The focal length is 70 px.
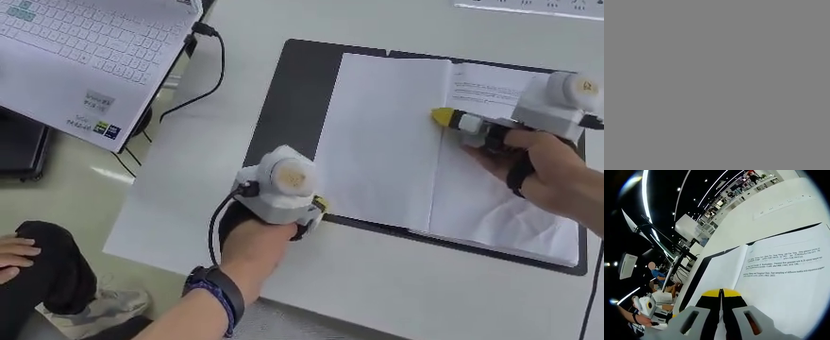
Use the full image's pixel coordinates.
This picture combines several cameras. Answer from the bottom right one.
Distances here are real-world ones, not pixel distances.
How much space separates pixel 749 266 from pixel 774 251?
0.050 meters

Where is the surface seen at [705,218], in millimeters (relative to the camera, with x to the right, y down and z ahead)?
(-1035, -2710, 4844)

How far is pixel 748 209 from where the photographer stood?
0.347 meters

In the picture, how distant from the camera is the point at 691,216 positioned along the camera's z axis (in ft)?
15.770

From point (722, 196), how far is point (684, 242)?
4401 millimetres

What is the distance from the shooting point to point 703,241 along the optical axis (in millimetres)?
3899

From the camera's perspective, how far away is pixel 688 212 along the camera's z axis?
431.2cm

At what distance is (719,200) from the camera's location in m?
4.360

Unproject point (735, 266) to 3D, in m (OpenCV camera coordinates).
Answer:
(0.033, 0.020, 0.156)

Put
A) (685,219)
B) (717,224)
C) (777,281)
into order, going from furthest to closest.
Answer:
1. (685,219)
2. (717,224)
3. (777,281)

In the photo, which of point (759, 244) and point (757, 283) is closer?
point (757, 283)

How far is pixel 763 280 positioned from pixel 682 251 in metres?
0.570

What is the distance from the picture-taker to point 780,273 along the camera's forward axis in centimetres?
7.0

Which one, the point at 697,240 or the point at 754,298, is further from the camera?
the point at 697,240

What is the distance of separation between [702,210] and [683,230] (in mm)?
2309

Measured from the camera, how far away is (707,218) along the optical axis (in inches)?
191.02

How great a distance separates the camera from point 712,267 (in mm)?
249
